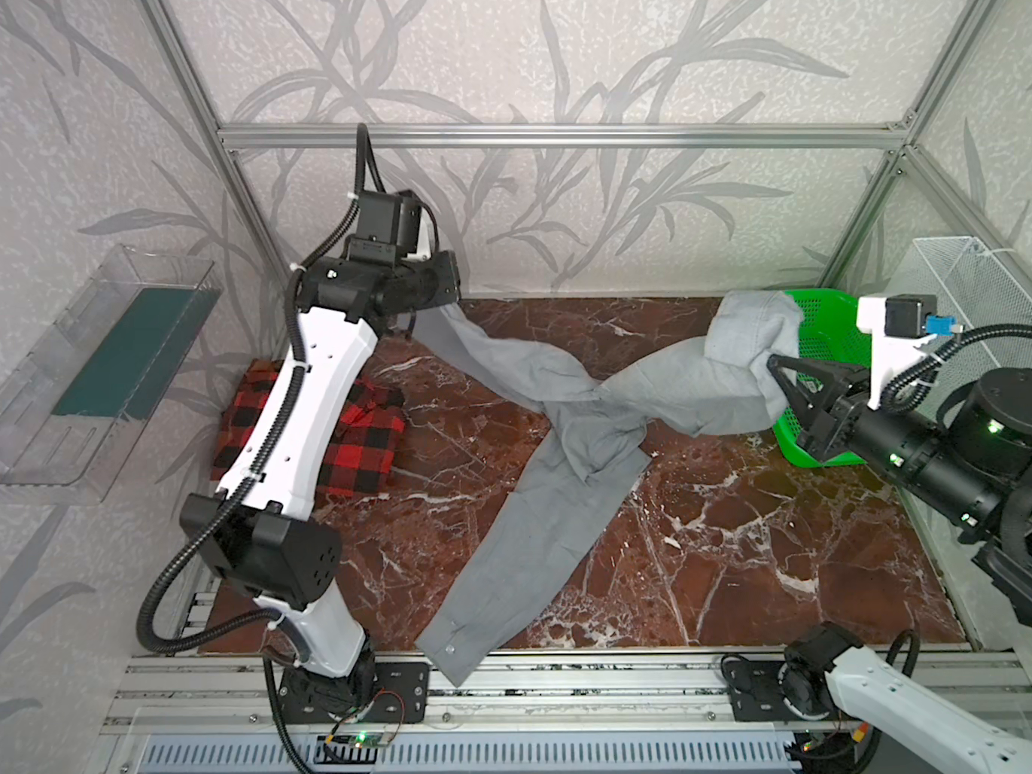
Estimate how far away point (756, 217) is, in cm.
114.7
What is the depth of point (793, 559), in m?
0.88
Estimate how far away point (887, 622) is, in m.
0.82
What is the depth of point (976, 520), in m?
0.40
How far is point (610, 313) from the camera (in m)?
1.23
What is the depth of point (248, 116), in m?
0.96
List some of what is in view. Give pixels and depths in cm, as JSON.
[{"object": "aluminium frame horizontal bar", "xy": [228, 133], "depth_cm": 96.4}]
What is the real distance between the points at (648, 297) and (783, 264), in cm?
30.7
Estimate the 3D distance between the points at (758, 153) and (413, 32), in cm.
64.3
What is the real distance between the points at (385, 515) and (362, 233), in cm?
54.0
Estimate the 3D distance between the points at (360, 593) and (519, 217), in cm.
74.5
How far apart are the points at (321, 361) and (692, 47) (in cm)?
76.7
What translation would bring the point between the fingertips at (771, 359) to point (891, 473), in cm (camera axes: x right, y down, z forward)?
5.3, 9.0, -10.1
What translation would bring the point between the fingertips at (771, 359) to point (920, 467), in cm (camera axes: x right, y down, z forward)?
6.2, 8.1, -12.2
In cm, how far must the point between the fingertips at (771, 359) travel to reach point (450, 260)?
38.4
